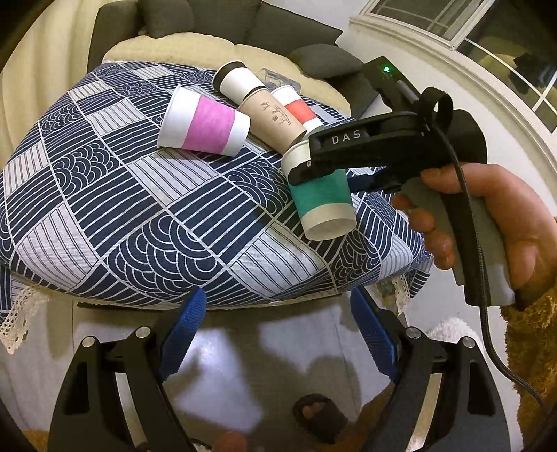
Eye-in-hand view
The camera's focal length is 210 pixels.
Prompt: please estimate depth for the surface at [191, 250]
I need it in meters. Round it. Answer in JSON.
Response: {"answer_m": 0.16}

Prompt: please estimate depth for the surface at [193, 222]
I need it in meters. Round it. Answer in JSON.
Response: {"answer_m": 0.18}

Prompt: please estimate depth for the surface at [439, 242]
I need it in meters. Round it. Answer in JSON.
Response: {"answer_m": 0.12}

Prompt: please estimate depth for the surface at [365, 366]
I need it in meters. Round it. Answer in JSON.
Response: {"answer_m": 0.63}

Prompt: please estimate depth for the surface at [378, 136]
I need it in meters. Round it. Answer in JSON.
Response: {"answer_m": 0.11}

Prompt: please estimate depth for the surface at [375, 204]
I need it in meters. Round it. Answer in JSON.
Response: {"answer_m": 0.34}

